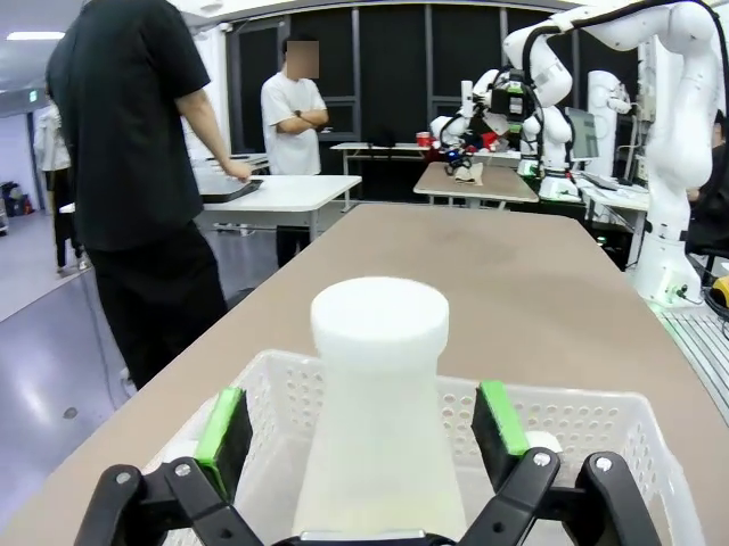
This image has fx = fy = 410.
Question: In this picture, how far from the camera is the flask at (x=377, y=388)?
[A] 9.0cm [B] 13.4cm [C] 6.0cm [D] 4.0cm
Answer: B

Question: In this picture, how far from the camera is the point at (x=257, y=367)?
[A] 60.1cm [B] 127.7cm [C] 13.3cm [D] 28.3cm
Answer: D

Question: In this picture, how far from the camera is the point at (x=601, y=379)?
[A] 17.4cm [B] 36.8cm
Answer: B

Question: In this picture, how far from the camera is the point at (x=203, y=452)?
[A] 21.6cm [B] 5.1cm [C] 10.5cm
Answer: C

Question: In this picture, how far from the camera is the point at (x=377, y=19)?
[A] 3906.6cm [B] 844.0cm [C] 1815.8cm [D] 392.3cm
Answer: D

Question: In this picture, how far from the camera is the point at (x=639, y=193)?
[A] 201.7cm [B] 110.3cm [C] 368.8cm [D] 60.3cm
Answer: A

